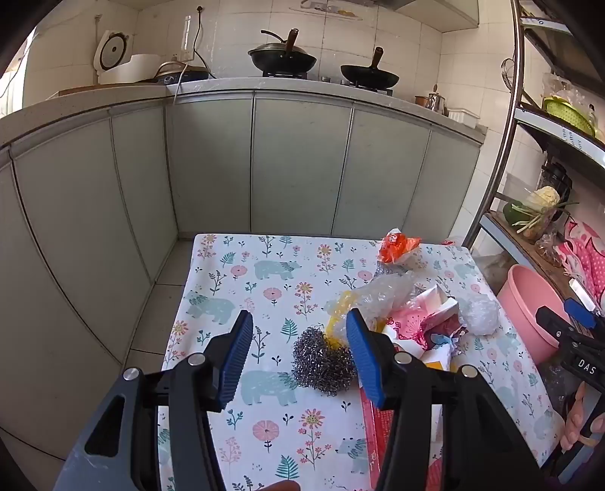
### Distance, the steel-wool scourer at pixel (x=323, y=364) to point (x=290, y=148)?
34.7 inches.

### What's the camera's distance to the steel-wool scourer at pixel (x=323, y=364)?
6.6 inches.

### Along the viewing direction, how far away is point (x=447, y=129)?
32.5 inches.

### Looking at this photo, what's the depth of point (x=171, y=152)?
31.5 inches.

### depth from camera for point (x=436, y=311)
7.5 inches.

